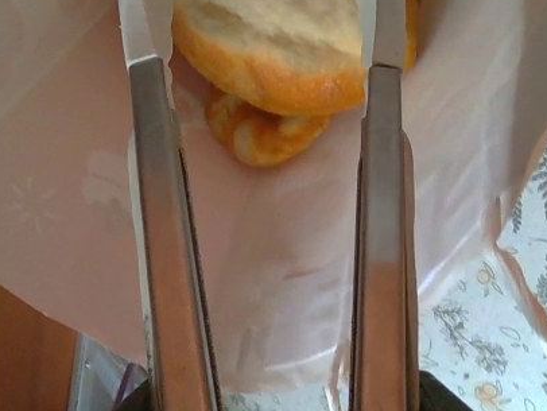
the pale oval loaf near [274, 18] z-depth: 0.209 m.
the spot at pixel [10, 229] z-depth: 0.179 m.
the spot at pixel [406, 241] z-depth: 0.089 m.
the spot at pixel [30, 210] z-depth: 0.188 m.
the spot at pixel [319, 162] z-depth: 0.249 m.
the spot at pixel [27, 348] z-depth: 0.677 m.
